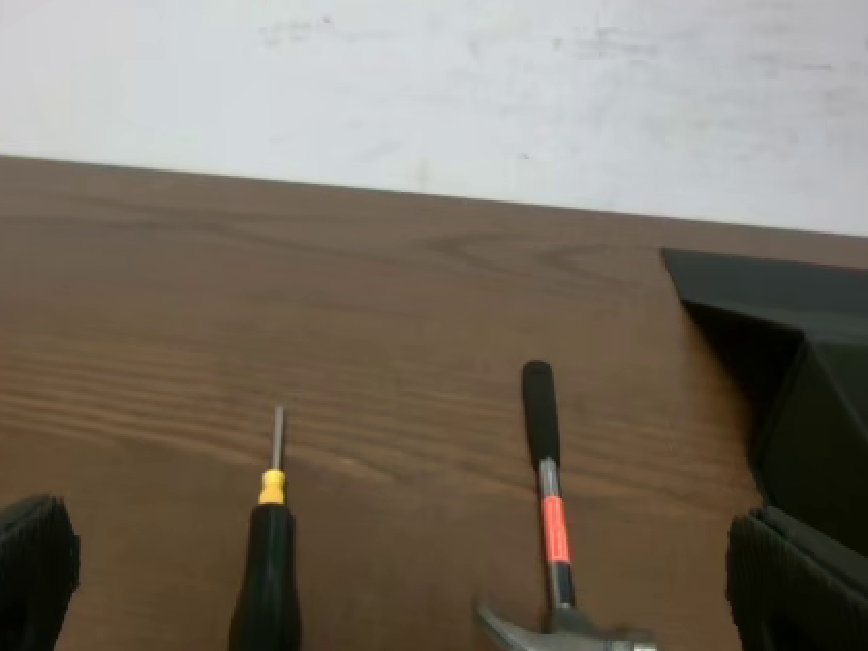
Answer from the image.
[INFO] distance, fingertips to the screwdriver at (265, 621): 175 millimeters.
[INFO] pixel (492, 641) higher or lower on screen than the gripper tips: Lower.
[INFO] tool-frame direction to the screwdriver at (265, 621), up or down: Down.
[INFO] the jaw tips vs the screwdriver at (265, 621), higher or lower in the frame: Higher.
